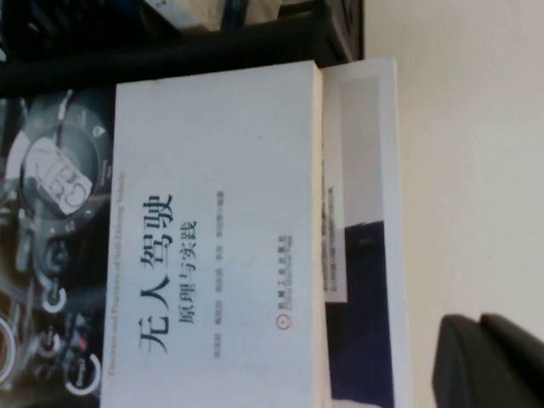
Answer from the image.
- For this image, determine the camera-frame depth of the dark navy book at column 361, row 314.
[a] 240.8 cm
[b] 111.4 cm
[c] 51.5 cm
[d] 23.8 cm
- [d]
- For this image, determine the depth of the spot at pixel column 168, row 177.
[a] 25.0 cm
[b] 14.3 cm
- [a]
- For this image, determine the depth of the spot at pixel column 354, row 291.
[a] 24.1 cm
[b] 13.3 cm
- [a]
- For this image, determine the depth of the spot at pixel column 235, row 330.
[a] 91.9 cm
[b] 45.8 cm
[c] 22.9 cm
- [c]
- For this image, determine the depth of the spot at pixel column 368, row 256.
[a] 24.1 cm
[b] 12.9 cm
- [a]
